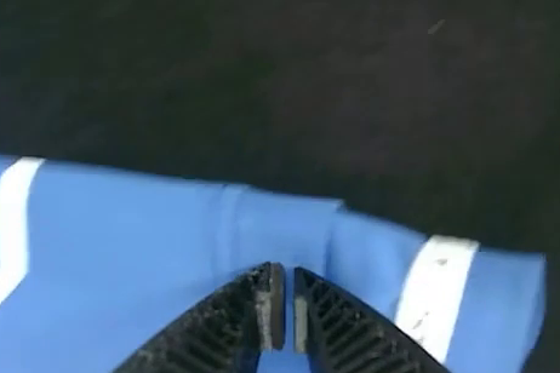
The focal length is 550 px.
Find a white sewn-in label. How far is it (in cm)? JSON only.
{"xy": [434, 285], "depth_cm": 13.3}
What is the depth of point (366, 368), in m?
0.096
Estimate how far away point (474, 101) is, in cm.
14.5
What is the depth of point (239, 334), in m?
0.106
